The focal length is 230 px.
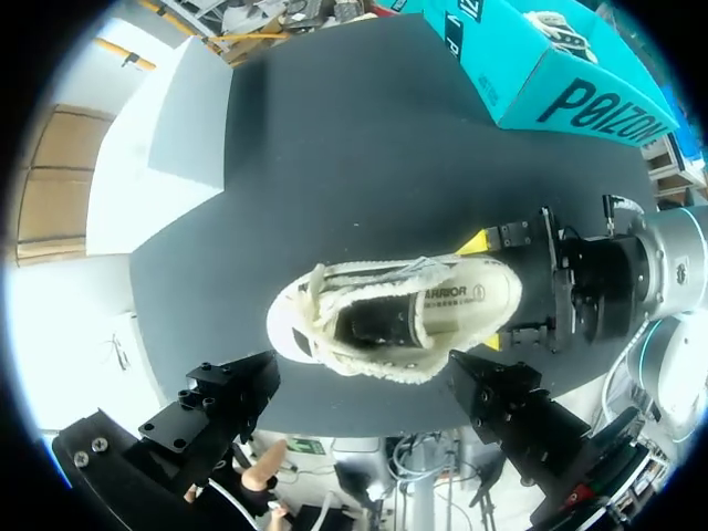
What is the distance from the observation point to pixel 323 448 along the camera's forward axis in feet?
3.38

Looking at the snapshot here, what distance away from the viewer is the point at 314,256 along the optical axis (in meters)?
0.28

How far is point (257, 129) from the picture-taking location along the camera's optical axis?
0.29m

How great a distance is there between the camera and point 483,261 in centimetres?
19.3

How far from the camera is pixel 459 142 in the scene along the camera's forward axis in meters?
0.24

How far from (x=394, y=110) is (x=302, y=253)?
22.0 cm

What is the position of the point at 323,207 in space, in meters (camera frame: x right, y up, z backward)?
(-0.037, 0.067, -0.273)

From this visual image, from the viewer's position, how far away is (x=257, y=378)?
83mm

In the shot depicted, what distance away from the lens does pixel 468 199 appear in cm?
23.8

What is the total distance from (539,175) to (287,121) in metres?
0.35

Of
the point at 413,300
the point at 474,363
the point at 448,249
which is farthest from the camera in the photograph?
the point at 448,249

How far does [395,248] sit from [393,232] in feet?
0.06

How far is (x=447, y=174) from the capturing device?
242mm

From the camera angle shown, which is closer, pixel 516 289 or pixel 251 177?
pixel 516 289

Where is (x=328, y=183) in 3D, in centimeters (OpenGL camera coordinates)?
(-3.2, 9.8, -27.2)

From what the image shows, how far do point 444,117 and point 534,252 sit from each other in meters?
0.20

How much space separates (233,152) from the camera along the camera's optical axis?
304 mm

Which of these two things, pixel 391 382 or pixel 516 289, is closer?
pixel 516 289

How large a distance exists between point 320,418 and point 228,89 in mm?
593

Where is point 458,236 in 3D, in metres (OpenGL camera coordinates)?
(0.115, 0.031, -0.241)

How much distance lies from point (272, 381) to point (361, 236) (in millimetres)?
194

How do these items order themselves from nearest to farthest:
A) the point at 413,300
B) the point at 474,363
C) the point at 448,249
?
the point at 474,363 → the point at 413,300 → the point at 448,249

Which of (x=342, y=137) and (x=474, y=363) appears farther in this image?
(x=342, y=137)
